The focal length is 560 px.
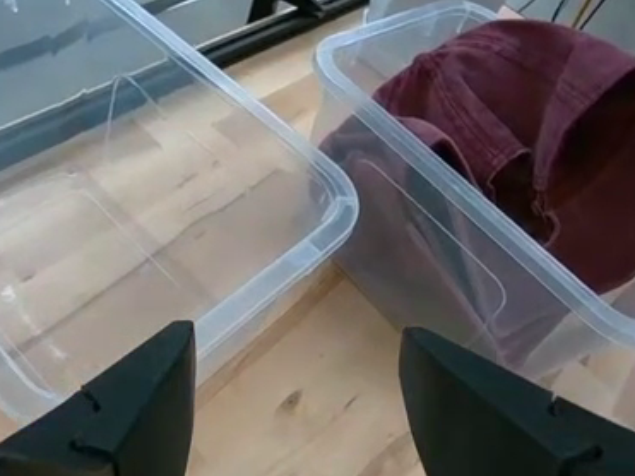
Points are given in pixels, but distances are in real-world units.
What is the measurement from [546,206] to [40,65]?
1.157 feet

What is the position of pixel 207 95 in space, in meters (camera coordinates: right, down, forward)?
(-0.062, -0.080, 0.308)

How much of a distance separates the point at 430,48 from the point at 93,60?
24.6 centimetres

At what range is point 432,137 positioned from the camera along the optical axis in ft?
1.070

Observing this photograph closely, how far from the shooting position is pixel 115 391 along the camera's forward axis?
0.072 m

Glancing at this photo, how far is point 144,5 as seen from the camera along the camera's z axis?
2.091 m

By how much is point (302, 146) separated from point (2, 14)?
196 mm

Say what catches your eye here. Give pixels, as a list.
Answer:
- empty clear bin [45,196]

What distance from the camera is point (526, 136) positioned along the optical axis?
387 millimetres

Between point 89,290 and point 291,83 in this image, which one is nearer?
point 89,290

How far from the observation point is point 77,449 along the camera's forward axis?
0.187 ft

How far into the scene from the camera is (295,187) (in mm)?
301

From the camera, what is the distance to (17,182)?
0.393 metres

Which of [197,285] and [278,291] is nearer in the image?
[278,291]

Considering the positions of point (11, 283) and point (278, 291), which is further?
point (11, 283)

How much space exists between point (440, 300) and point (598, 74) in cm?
16.2

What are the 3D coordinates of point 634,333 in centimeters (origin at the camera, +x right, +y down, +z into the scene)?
(14.9, 4.5, 27.8)

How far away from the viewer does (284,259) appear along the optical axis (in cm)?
24.0
